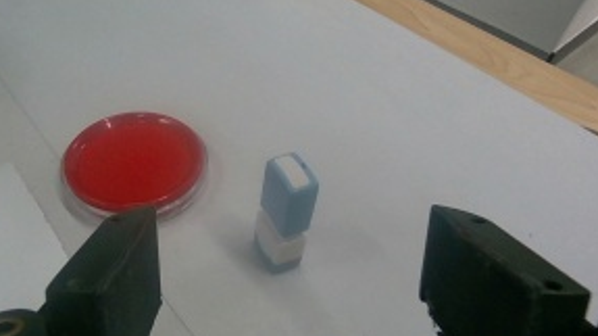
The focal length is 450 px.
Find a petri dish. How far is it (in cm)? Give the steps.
Location: (134, 159)
Edge pixels: (61, 164), (205, 164)
Apparent size = 205 − 61 = 144 px
Actual size ≈ 7.8 cm
Distance = focal length × actual size / apparent size = 450 × 7.8 / 144 = 24.4 cm
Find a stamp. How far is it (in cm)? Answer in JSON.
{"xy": [286, 211], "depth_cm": 18.9}
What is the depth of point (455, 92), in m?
0.330
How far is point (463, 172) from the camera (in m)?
0.278
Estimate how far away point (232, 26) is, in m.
0.371
